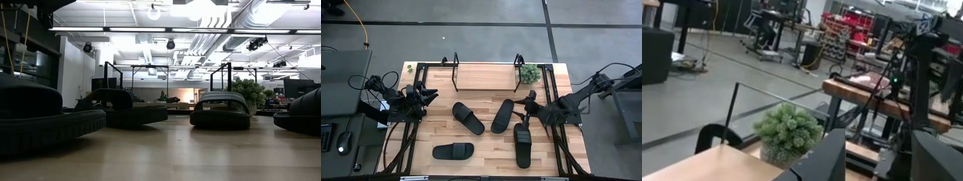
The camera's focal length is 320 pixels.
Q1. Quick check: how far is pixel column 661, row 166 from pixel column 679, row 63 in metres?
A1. 2.32 meters

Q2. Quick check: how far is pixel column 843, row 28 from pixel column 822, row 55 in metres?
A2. 0.60 meters

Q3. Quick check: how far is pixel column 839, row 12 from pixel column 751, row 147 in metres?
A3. 4.93 meters

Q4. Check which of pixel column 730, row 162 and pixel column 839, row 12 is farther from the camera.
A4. pixel column 839, row 12

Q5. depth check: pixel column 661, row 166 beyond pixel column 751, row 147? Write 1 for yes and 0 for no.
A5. 1

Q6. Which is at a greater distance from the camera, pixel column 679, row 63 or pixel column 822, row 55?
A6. pixel column 822, row 55

